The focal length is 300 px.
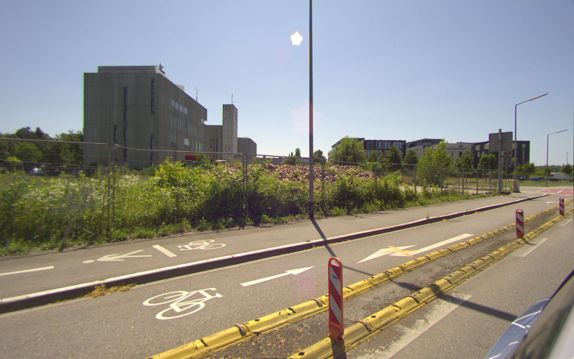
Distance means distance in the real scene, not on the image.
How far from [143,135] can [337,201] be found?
221 ft

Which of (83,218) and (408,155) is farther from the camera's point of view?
(408,155)

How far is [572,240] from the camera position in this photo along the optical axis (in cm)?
719

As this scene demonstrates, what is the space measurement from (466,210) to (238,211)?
33.4 ft

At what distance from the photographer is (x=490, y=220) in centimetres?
1101

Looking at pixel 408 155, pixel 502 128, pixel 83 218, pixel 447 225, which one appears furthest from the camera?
pixel 408 155

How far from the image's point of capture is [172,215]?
739 cm

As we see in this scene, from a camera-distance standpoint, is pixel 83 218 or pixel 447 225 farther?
pixel 447 225

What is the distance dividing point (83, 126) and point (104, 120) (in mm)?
5118

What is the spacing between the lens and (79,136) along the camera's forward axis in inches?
3125

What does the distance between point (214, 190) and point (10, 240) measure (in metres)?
4.26

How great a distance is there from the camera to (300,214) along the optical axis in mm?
9764

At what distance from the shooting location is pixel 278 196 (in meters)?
9.78

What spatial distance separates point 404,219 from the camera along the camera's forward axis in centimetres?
1010

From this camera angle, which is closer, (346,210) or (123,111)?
(346,210)

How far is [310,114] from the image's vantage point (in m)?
9.79

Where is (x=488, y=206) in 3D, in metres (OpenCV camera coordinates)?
(10.13, 1.45, 14.65)

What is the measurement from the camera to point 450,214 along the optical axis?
11673mm

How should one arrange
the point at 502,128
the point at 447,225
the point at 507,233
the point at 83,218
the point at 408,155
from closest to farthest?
the point at 83,218
the point at 507,233
the point at 447,225
the point at 502,128
the point at 408,155

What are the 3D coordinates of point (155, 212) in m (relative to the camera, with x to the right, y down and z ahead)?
(-3.10, 0.85, 7.24)

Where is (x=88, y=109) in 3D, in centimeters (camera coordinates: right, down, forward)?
(-4516, -1499, 6894)

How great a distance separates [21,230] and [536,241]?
36.9 feet

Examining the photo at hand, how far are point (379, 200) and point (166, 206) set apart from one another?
868cm
